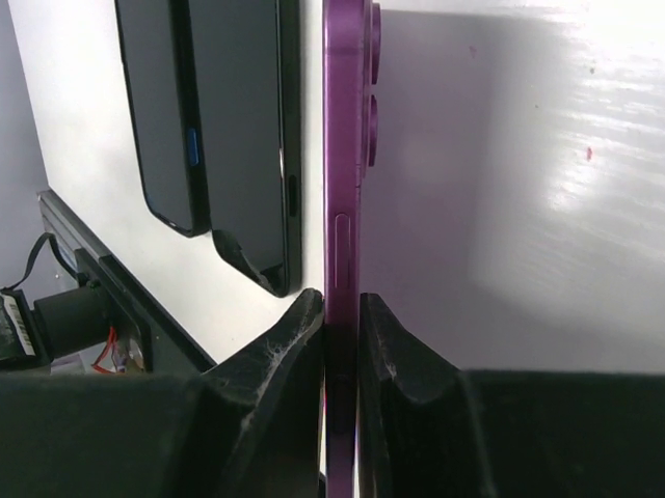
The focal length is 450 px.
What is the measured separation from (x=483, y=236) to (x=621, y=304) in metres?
0.039

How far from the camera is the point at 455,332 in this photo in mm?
144

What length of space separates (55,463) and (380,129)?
5.20 inches

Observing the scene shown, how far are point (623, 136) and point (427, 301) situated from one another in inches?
2.99

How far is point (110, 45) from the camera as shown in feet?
1.024

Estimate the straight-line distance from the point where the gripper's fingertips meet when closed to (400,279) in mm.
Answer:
23

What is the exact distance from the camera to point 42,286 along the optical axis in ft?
2.313

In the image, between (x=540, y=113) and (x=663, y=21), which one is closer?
(x=663, y=21)

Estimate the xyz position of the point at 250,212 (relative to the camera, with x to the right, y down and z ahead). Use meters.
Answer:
(-0.038, -0.017, 0.210)

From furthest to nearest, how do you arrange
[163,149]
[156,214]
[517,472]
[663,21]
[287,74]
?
1. [156,214]
2. [163,149]
3. [287,74]
4. [663,21]
5. [517,472]

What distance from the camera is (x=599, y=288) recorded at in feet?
0.349

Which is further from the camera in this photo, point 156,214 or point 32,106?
point 32,106

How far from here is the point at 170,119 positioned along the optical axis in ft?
0.790

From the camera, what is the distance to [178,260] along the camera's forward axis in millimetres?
314

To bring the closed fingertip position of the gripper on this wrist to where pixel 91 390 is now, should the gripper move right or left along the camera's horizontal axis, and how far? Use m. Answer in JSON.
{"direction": "left", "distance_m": 0.021}

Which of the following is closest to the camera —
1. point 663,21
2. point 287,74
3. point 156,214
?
point 663,21

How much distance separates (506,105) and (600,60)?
23mm

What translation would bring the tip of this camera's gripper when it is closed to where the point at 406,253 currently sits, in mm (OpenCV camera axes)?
(22, -16, 2)

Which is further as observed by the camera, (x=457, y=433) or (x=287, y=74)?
(x=287, y=74)

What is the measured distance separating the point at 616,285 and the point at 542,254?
1.9 centimetres

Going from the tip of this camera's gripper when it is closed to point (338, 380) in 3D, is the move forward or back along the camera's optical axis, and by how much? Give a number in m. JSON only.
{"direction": "back", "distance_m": 0.040}

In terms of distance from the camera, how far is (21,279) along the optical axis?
675mm

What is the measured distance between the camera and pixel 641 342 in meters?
0.102

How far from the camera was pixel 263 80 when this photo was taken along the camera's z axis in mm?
176

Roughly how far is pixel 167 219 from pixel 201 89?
0.098 m

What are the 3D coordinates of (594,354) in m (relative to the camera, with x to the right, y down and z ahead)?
(0.067, 0.027, 0.111)

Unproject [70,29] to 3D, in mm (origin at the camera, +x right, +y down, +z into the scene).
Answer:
(-216, -181, 373)
